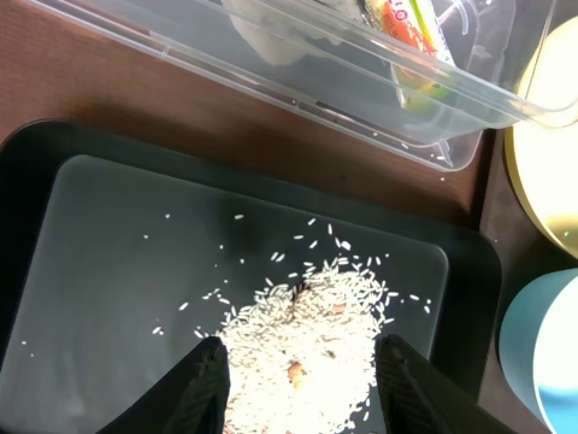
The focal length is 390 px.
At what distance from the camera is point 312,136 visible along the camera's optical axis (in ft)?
0.812

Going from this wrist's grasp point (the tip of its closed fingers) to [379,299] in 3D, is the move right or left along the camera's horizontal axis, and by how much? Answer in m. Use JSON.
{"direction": "right", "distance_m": 0.057}

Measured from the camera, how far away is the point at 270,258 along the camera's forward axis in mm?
239

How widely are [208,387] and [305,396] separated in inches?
6.73

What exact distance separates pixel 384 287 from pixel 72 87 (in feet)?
0.728

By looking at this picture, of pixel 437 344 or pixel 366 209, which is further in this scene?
pixel 437 344

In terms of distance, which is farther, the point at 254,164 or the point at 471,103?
the point at 254,164

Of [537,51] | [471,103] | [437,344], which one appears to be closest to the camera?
[471,103]

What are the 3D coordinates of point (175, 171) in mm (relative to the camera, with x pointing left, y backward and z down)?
(65, -226, -26)

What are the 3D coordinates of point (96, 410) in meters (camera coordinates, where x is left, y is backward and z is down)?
(0.108, -0.220, 0.109)

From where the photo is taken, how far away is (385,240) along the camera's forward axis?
0.826 ft

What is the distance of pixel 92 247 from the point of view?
22.2 cm

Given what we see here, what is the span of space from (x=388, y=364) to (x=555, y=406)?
26.8 centimetres

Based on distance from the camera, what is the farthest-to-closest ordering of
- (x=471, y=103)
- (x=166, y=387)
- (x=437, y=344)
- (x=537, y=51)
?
(x=437, y=344) → (x=537, y=51) → (x=471, y=103) → (x=166, y=387)

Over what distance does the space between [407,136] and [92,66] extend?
196mm

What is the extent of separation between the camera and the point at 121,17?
0.229m

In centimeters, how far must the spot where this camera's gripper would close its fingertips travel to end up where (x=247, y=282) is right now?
14.3

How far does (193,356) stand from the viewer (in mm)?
82

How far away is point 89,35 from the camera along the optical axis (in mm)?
227

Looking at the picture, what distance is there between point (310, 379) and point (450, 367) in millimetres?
90

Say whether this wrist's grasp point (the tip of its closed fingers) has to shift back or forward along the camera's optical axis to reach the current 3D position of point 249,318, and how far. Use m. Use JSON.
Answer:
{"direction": "forward", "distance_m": 0.139}

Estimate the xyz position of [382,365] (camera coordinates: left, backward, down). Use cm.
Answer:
(-2.0, -8.3, 3.2)

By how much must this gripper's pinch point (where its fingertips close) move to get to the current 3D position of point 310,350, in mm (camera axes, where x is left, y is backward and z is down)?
(-12, -143, 47)

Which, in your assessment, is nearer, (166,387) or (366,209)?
(166,387)

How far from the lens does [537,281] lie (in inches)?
10.19

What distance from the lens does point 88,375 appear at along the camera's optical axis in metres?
0.220

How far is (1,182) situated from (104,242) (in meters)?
0.058
